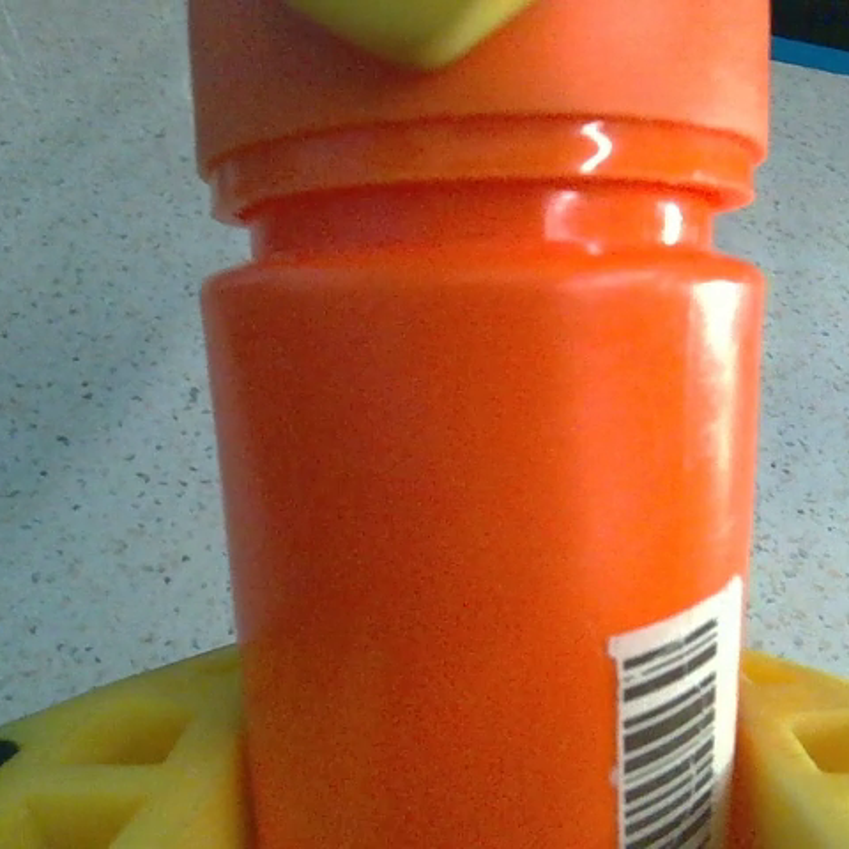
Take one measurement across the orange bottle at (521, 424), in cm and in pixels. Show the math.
Actual size ≈ 4.5 cm
Edge pixels: (218, 424), (754, 424)
Size in pixels = 754 - 218 = 536 px
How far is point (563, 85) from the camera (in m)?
0.046
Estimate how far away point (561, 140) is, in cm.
4.8
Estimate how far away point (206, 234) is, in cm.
31.9
